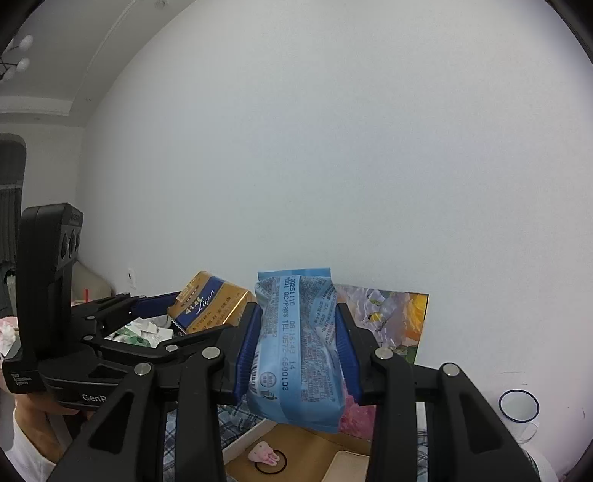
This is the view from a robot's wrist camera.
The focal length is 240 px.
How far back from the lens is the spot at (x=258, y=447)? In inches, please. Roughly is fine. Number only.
11
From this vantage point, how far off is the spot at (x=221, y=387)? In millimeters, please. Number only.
61
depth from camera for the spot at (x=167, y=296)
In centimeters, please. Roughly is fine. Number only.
19
